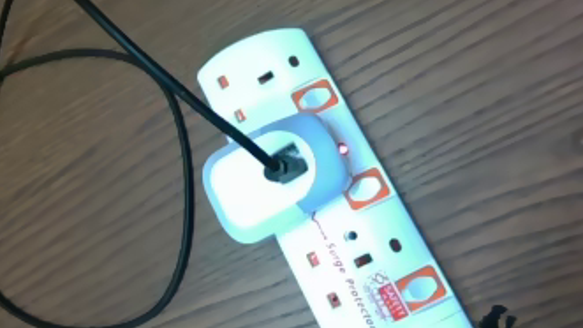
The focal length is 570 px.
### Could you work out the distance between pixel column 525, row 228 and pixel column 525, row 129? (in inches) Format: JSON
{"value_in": 1.9}

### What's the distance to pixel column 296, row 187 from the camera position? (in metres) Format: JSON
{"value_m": 0.270}

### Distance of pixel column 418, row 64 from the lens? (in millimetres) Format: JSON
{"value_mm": 325}

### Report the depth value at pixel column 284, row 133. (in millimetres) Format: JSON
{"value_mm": 276}

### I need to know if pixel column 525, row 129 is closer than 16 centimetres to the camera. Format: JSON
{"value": false}

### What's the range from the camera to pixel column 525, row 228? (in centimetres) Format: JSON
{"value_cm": 30.6}

